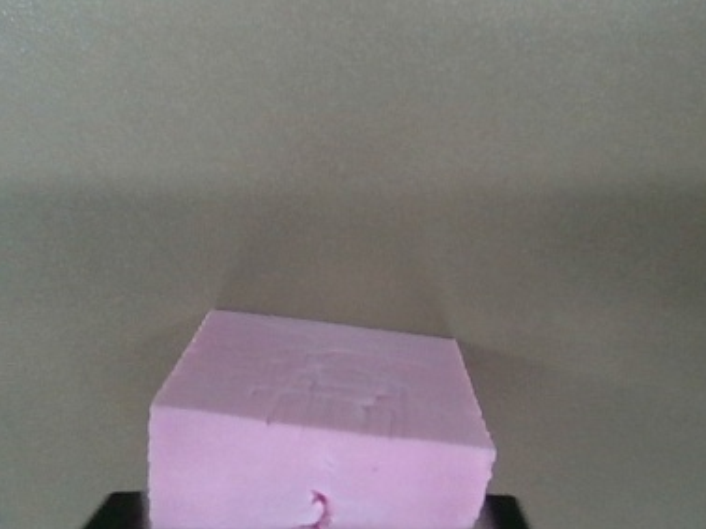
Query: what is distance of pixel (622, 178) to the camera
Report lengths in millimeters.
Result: 173 mm
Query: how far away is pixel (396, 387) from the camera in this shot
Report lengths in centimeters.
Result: 14.8 cm
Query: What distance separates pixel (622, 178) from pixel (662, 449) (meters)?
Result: 0.074 m
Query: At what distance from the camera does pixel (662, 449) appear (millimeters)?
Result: 190 mm
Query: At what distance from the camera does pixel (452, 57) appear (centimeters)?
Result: 16.7 cm
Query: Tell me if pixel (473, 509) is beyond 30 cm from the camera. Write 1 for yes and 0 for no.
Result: 0
